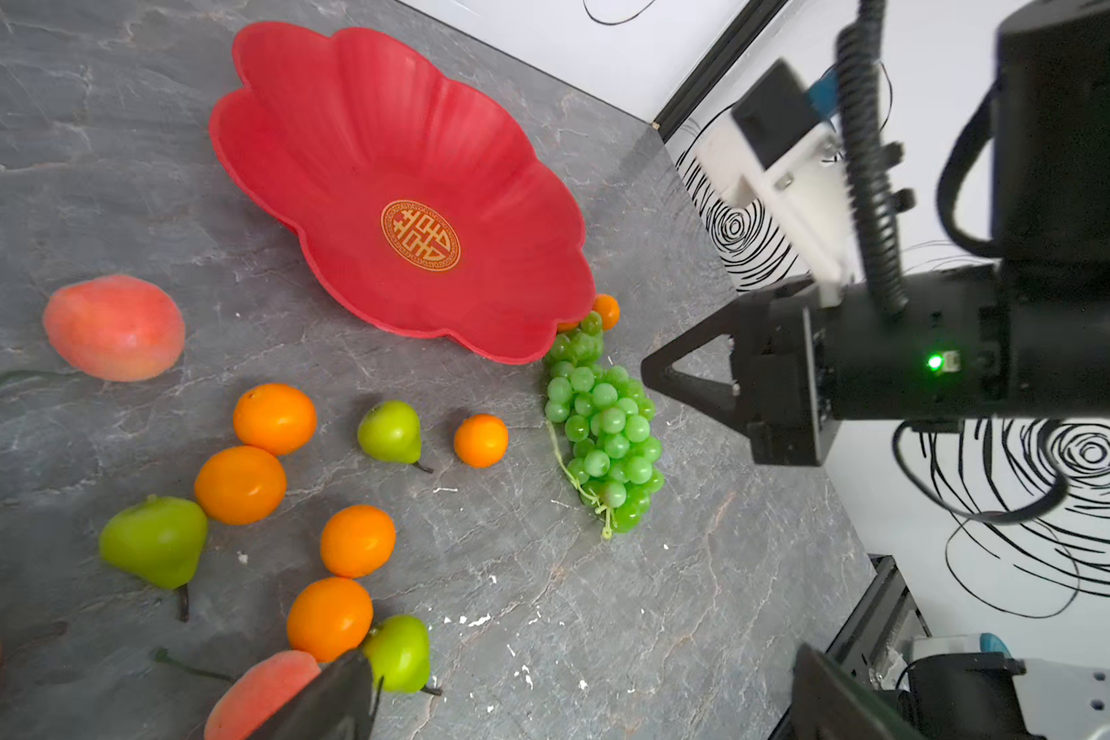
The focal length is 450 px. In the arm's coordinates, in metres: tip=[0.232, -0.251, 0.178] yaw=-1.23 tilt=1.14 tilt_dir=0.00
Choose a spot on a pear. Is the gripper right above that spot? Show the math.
Pear: pixel (397, 654)
Spot straight below the gripper: (358, 697)
Gap right in the image ~ 0.006 m
Gap up in the image ~ 0.015 m
Image right, in the arm's axes = (cos(yaw), sin(yaw)) = (cos(-1.23), sin(-1.23)) = (0.334, -0.942)
Image up, in the arm's axes = (-sin(yaw), cos(yaw)) = (0.942, 0.334)
Move = gap right * image right + gap up * image up = 0.006 * (0.334, -0.942) + 0.015 * (0.942, 0.334) = (0.016, -0.001) m
New position = tip + move = (0.232, -0.251) + (0.016, -0.001) = (0.248, -0.252) m
Distance to move = sqrt(0.016**2 + (-0.001)**2) = 0.016 m
Lined up (within 0.02 m)? 0.016 < 0.02, so yes
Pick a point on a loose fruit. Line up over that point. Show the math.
Loose fruit: pixel (274, 418)
Spot straight below the gripper: (358, 697)
Gap right in the image ~ -0.070 m
Gap up in the image ~ 0.103 m
Image right, in the arm's axes = (cos(yaw), sin(yaw)) = (cos(-1.23), sin(-1.23)) = (0.334, -0.942)
Image up, in the arm's axes = (-sin(yaw), cos(yaw)) = (0.942, 0.334)
Move = gap right * image right + gap up * image up = -0.070 * (0.334, -0.942) + 0.103 * (0.942, 0.334) = (0.074, 0.100) m
New position = tip + move = (0.232, -0.251) + (0.074, 0.100) = (0.306, -0.151) m
Distance to move = sqrt(0.074**2 + 0.100**2) = 0.124 m
Lined up to begin with (within 0.02 m)? 0.124 >= 0.02, so no
